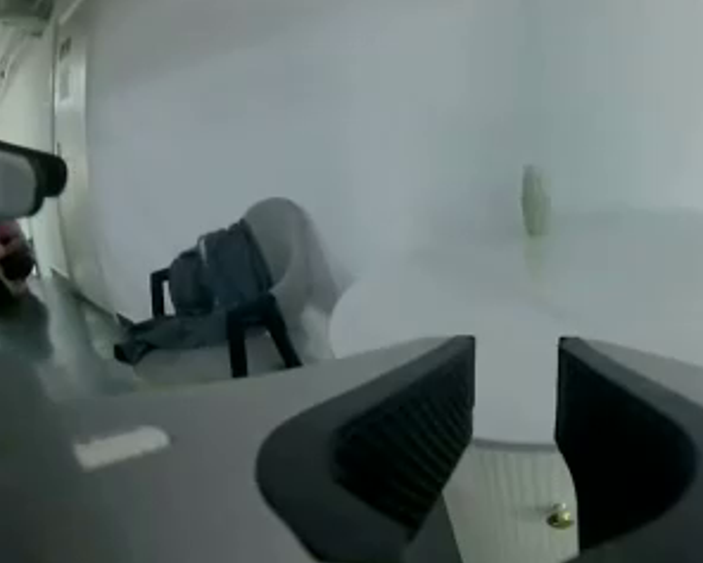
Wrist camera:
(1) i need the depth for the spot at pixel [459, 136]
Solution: In camera coordinates, the spot at pixel [459, 136] has a depth of 0.746 metres.
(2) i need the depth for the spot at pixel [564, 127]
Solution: In camera coordinates, the spot at pixel [564, 127] has a depth of 0.593 metres.
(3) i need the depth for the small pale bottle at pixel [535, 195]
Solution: In camera coordinates, the small pale bottle at pixel [535, 195] has a depth of 0.553 metres.
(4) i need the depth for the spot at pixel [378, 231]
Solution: In camera coordinates, the spot at pixel [378, 231] has a depth of 0.978 metres.
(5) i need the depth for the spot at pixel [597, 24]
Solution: In camera coordinates, the spot at pixel [597, 24] has a depth of 0.462 metres.
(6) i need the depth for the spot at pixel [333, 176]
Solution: In camera coordinates, the spot at pixel [333, 176] has a depth of 1.009 metres.
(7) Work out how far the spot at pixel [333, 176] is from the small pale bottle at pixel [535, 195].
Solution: distance from the spot at pixel [333, 176] to the small pale bottle at pixel [535, 195] is roughly 0.605 metres
